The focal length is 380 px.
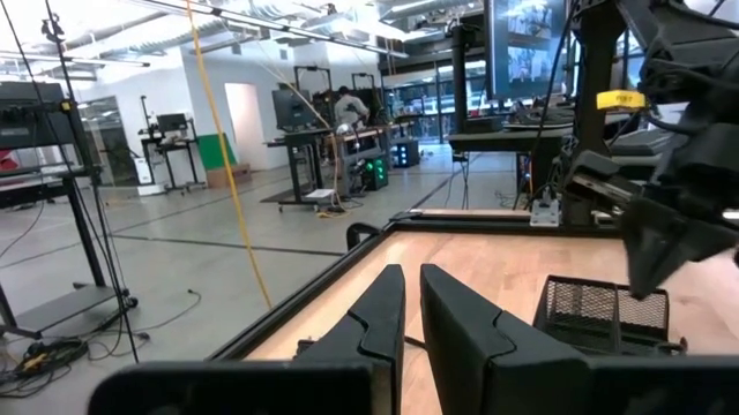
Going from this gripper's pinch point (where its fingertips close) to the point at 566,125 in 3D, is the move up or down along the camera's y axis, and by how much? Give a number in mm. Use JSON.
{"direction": "up", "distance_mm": 285}

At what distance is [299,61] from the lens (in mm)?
5859

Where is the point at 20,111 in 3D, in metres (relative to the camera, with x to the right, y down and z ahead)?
(-1.904, -0.544, 2.006)

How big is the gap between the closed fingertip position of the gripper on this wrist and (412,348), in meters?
0.34

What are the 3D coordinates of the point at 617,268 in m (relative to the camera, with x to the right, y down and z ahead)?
(0.360, 0.083, 0.546)

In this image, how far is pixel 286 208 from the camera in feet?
15.99

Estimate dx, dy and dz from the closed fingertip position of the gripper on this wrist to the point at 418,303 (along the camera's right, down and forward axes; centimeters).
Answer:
(5.4, 10.8, 40.7)

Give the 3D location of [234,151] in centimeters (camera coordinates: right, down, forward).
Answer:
(-225.3, -98.6, 612.5)

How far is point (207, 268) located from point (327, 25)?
13.634 ft

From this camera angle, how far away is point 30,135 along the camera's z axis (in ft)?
6.70

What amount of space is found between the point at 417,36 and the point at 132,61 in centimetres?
443.9

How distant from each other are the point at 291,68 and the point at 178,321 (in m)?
4.57

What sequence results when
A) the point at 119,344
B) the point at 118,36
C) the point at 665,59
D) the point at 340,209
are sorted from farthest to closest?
the point at 118,36 → the point at 340,209 → the point at 119,344 → the point at 665,59

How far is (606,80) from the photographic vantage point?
579mm

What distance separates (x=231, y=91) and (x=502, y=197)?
458.6 centimetres

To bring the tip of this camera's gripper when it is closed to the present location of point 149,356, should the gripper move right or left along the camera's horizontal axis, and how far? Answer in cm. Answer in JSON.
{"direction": "left", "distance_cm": 118.9}

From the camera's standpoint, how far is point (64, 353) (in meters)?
2.04

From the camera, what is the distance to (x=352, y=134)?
502.3cm

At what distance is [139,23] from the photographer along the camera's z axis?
212.83 inches

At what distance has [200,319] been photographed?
2294mm

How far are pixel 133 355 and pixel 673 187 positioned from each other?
2409mm

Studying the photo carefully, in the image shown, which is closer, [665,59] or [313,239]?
[665,59]

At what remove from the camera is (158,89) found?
5994mm

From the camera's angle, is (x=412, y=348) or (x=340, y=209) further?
(x=340, y=209)

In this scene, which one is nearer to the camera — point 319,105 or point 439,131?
point 319,105

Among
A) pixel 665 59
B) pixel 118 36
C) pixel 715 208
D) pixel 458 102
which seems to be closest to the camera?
pixel 715 208

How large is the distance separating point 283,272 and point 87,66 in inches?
210.51
